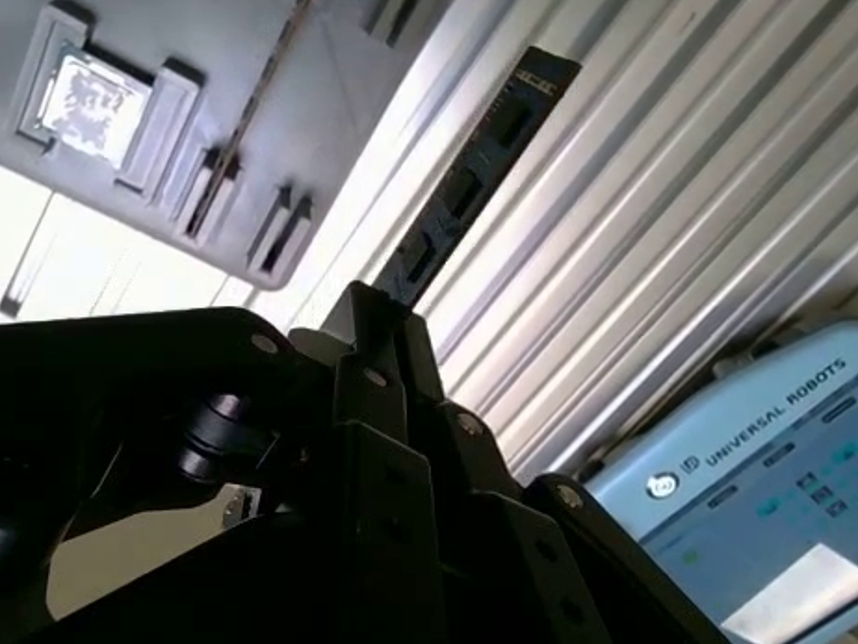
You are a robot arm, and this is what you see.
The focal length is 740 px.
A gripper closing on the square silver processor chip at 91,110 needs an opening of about 3.7 centimeters.
